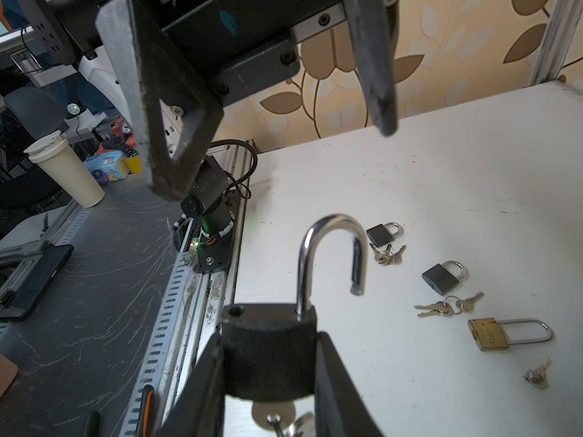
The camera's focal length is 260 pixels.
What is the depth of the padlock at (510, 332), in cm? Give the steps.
True size ≈ 8.3 cm
Edges: (472, 335), (551, 329)
Size in pixels = √((551 − 472)² + (335 − 329)²) = 79 px
Distance from the camera = focal length × true size ÷ size in pixels = 260 × 8.3 ÷ 79 = 27.3 cm
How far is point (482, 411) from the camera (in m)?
0.260
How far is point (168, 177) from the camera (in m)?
0.100
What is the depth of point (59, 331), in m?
0.471
